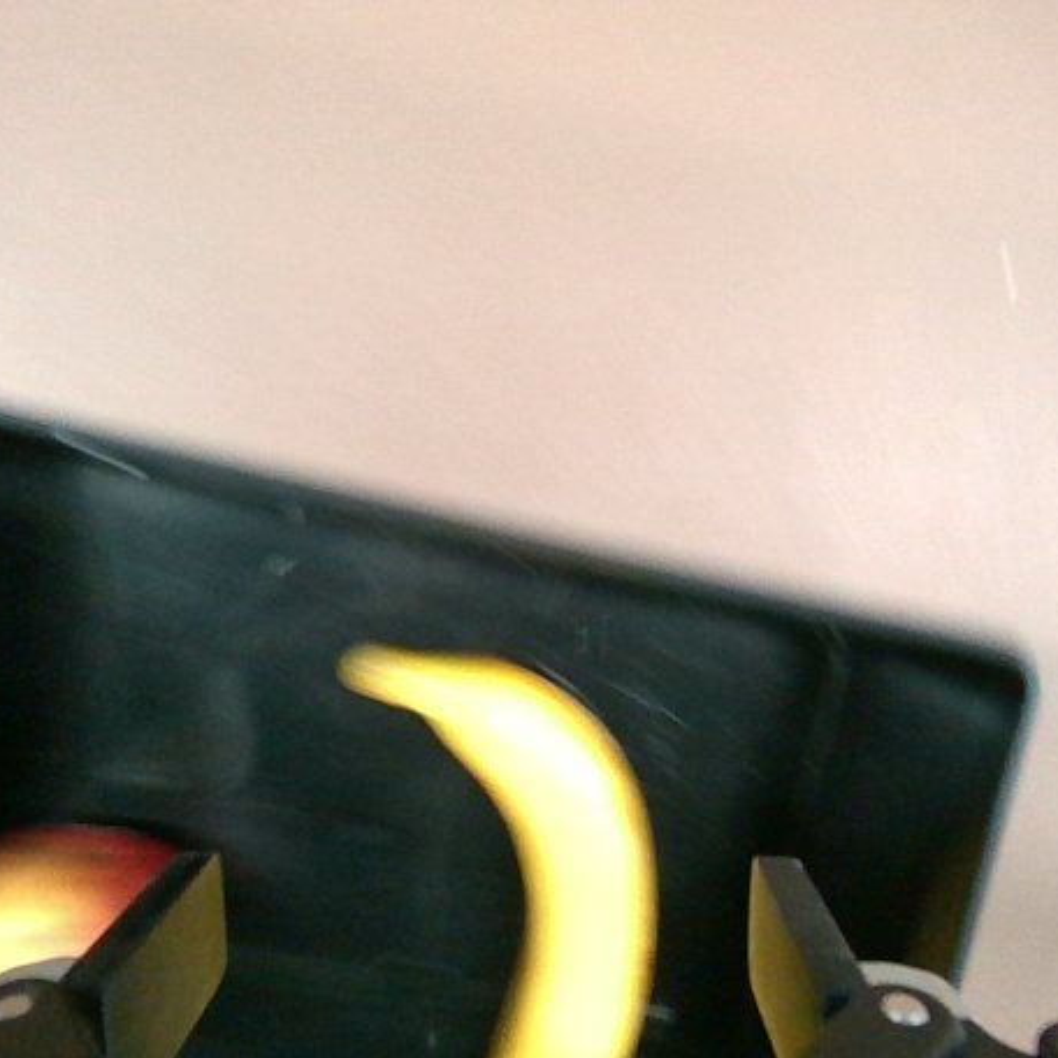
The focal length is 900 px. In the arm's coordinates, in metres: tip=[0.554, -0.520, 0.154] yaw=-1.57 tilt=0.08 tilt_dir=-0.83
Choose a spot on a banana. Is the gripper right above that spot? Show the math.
Banana: pixel (560, 778)
Going straight down, the gripper lands at: (489, 735)
Error right in the picture ≈ 0.024 m
Error up in the picture ≈ -0.014 m
Picture right, in the arm's axes = (cos(yaw), sin(yaw)) = (cos(-1.57), sin(-1.57)) = (0.001, -1.000)
Picture up, in the arm's axes = (-sin(yaw), cos(yaw)) = (1.000, 0.001)
Move = error right × picture right + error up × picture up = 0.024 × (0.001, -1.000) + (-0.014) × (1.000, 0.001) = (-0.014, -0.024) m
New position = tip + move = (0.554, -0.520) + (-0.014, -0.024) = (0.540, -0.544) m
Length of the move = √((-0.014)² + (-0.024)²) = 0.028 m
Lined up (within 0.02 m)? 0.028 ≥ 0.02, so no
